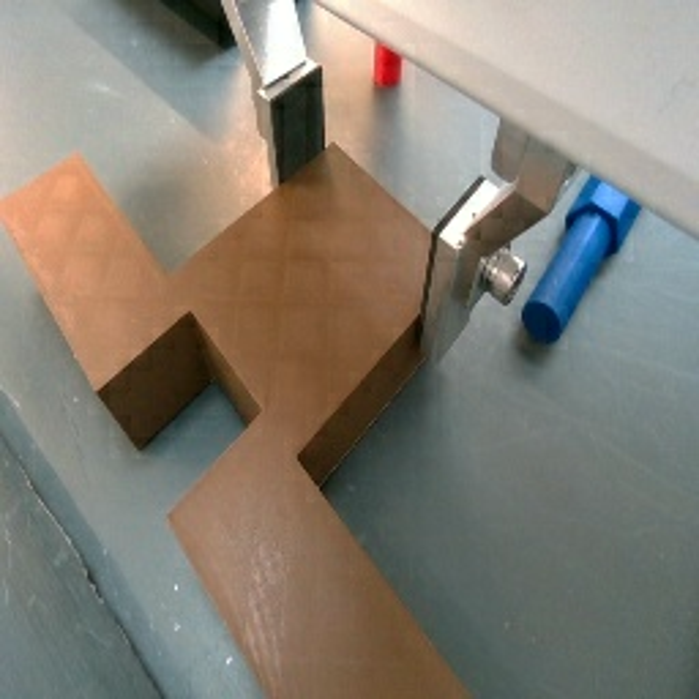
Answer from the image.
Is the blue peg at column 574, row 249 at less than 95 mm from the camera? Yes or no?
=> no
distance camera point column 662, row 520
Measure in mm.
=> approx. 134 mm
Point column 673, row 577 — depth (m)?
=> approx. 0.127 m
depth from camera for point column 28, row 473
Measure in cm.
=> approx. 13.6 cm
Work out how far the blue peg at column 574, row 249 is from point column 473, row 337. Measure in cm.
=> approx. 4.4 cm
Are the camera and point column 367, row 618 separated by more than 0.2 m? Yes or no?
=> no
